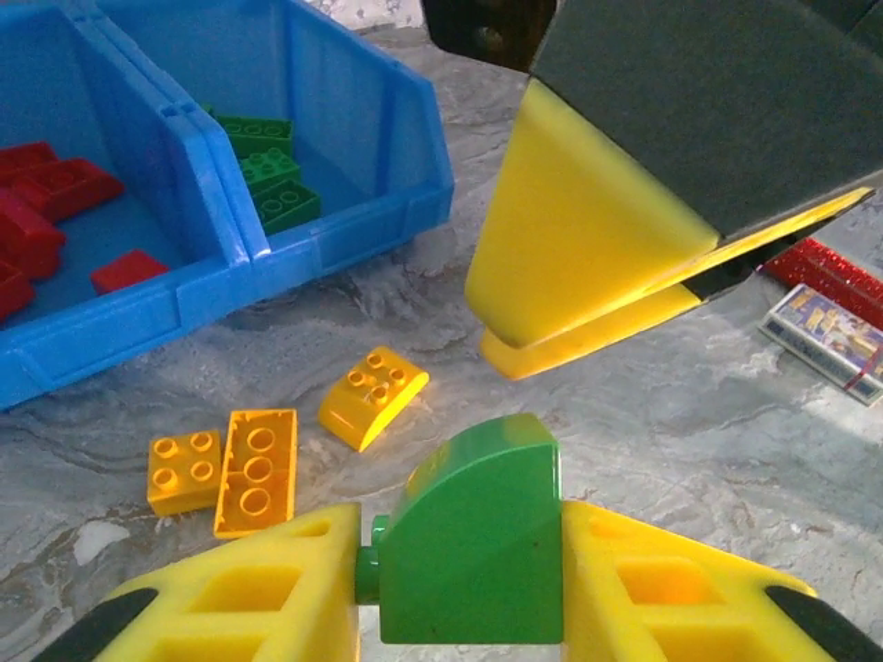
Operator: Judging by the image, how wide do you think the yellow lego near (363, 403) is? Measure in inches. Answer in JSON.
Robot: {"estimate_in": 1.4}
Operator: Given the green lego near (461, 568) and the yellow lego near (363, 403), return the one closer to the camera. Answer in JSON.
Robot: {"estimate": "green lego"}
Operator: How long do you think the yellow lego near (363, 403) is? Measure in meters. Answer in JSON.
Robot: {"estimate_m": 0.056}
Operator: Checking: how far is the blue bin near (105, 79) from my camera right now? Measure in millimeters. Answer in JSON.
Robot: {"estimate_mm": 329}
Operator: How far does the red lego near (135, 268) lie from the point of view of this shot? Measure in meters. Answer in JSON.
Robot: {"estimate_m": 0.308}
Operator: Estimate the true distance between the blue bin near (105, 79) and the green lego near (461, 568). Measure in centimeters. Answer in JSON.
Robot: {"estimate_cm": 37.8}
